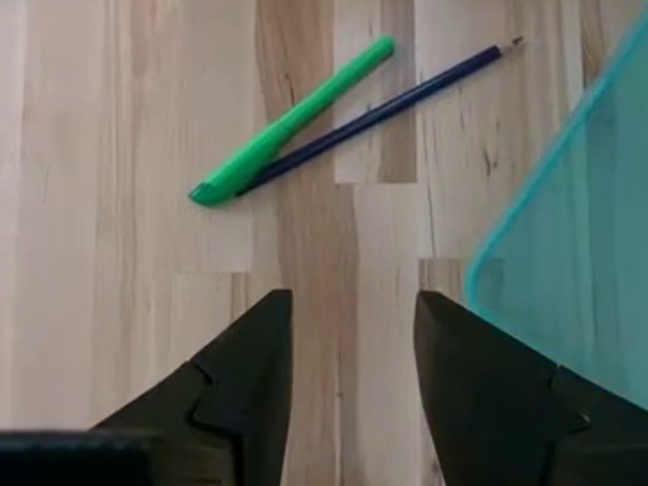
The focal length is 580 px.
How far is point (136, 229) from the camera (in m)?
0.315
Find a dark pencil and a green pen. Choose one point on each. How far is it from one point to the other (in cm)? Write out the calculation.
Dark pencil: pixel (482, 59), depth ≈ 30.7 cm
Green pen: pixel (229, 179), depth ≈ 30.7 cm
Gap across the image ≈ 14.9 cm
Depth gap = 30.7 - 30.7 = 0.0 cm
Total distance = √(gap across the image² + depth gap²) = √(14.9² + 0.0²) = 14.9 cm
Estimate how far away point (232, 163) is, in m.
0.307
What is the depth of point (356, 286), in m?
0.303
